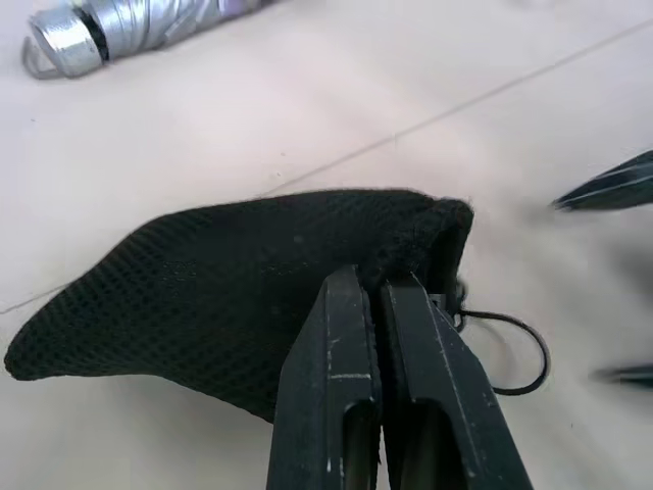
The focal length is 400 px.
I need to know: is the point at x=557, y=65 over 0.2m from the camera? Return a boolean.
true
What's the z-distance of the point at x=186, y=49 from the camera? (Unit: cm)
about 27.6cm
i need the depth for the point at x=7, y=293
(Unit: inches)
about 6.1in
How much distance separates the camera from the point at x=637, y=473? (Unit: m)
about 0.135m
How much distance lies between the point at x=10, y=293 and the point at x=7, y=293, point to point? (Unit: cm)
about 0.1cm
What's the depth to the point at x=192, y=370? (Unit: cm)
about 10.9cm
